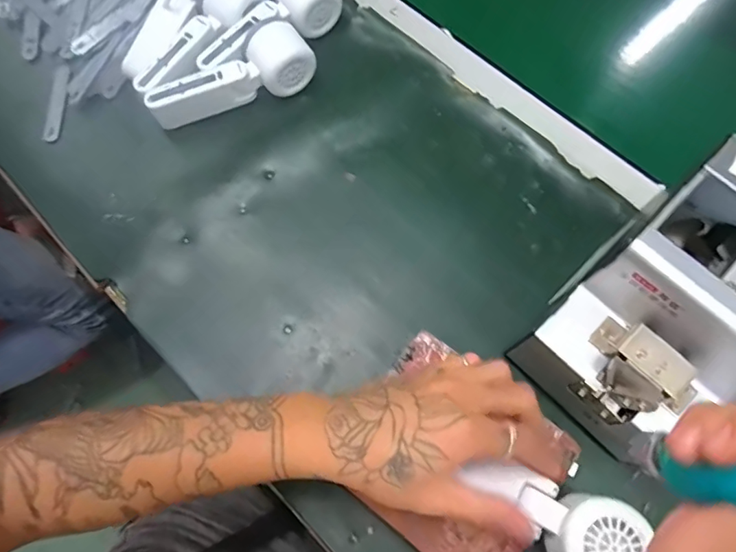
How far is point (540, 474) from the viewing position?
0.335 meters

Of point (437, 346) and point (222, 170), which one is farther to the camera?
point (222, 170)

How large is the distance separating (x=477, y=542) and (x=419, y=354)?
135mm

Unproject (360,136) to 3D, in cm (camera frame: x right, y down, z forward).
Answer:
(-0.8, -14.3, 51.0)

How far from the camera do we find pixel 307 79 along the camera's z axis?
514 millimetres

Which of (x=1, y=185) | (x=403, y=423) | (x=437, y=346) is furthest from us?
(x=1, y=185)

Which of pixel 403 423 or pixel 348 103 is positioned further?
pixel 348 103

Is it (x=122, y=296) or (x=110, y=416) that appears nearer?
(x=110, y=416)

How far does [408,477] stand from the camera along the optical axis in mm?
298

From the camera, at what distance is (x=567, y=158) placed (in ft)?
1.619

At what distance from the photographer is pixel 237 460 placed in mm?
314

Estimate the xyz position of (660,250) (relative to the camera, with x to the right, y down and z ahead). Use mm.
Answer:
(181, -16, 316)

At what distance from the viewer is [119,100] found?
0.520 m

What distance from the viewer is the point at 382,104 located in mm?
521

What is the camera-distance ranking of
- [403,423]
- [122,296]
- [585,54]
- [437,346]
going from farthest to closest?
[585,54] > [122,296] > [437,346] > [403,423]

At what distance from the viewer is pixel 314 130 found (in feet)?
1.663

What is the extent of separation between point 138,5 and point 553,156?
1.553ft

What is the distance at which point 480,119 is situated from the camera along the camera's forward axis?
1.673 feet

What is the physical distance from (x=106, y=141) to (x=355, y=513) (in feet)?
1.454

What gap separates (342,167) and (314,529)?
0.322m

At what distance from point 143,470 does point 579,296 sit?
0.321 m

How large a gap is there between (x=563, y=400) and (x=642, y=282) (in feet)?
0.470

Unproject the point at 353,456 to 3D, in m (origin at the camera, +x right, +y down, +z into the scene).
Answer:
(-0.009, 0.111, 0.308)
